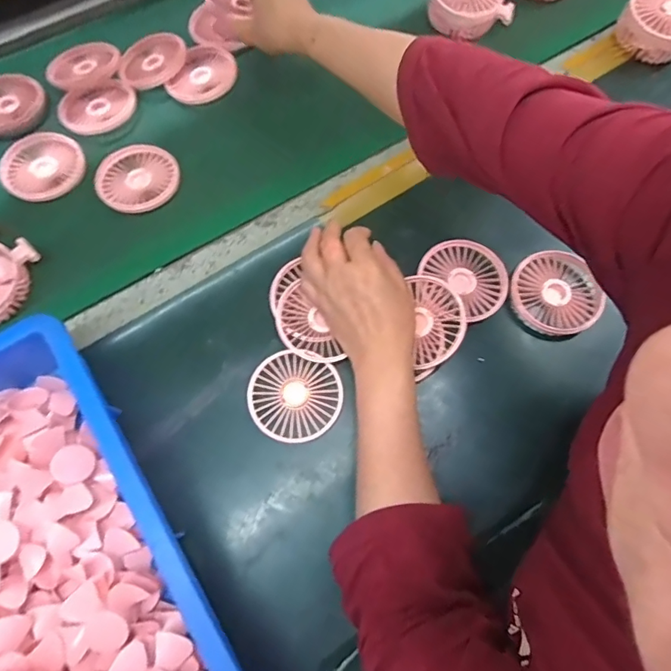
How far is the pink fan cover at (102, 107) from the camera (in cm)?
56.0
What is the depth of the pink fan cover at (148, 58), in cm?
57.8
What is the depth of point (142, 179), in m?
0.517
